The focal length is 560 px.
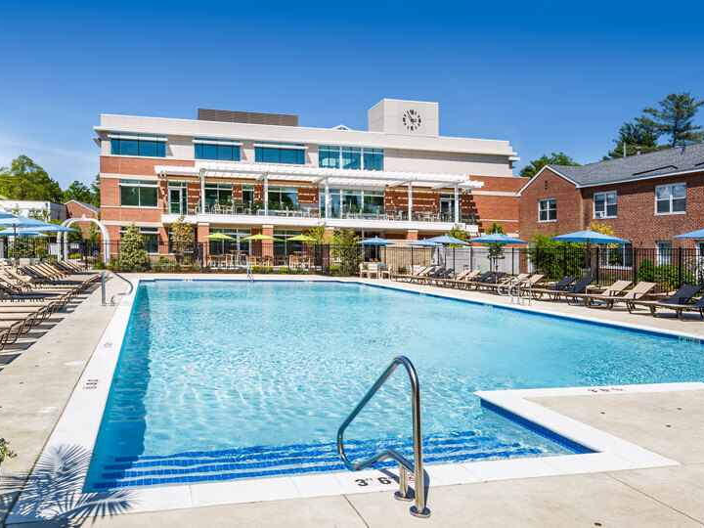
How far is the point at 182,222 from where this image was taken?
36.9 m

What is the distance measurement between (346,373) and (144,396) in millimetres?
3017

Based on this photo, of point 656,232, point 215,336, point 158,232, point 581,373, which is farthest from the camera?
point 158,232

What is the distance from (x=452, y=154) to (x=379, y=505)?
46009 mm

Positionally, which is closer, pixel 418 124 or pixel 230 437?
pixel 230 437

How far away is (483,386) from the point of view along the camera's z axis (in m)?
7.93

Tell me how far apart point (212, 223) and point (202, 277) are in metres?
10.0

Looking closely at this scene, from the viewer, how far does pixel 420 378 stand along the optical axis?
8137 millimetres

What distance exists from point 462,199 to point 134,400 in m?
41.9

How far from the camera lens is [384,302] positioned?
19036 millimetres

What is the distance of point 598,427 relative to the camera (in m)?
5.06

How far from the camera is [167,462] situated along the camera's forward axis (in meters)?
4.89

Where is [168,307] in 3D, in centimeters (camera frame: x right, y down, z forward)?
(-549, 130, 1661)

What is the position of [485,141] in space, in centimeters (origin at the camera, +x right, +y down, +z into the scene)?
(1152, -1060, 4798)

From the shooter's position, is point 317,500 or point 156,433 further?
point 156,433

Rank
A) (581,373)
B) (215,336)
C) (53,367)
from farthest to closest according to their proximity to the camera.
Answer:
(215,336) > (581,373) > (53,367)

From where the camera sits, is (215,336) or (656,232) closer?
(215,336)

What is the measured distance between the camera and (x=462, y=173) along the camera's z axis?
47.4 meters

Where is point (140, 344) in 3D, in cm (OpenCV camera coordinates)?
(-402, 153, 1054)

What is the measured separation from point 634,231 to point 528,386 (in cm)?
2417

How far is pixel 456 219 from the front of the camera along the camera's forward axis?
41.6 metres

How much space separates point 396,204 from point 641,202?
2035cm

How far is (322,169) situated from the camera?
39992 mm
